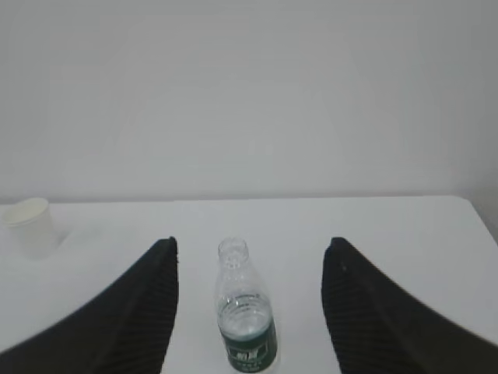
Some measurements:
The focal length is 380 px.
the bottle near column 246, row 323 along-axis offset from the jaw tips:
18 centimetres
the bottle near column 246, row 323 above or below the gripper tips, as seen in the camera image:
below
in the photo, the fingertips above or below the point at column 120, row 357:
above
